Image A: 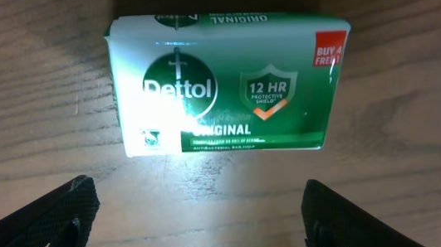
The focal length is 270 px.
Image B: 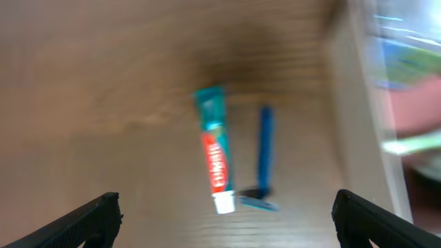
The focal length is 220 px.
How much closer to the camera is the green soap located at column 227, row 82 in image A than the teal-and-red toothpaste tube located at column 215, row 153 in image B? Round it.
15 cm
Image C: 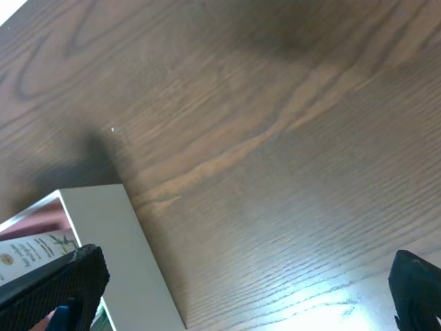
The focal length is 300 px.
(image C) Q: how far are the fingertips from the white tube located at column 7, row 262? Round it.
Approx. 25 cm
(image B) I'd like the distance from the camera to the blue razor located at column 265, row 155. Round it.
Approx. 26 cm
